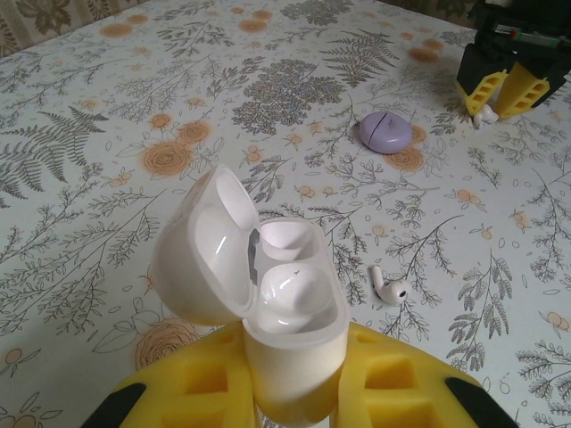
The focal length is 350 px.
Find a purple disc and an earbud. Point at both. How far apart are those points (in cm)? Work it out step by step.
Purple disc: pixel (384, 131), depth: about 32.2 cm
Earbud: pixel (391, 289), depth: about 22.8 cm
Difference in the image plane: about 12.8 cm
Depth difference = 32.2 - 22.8 = 9.4 cm
Distance = sqrt(difference in the image plane^2 + depth difference^2) = sqrt(12.8^2 + 9.4^2) = 15.9 cm
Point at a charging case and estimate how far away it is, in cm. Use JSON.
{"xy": [285, 312], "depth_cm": 7.2}
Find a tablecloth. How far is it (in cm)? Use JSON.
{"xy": [89, 177], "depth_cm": 29.2}
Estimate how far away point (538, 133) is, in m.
0.369
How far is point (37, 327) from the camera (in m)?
0.213
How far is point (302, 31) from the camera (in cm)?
48.5
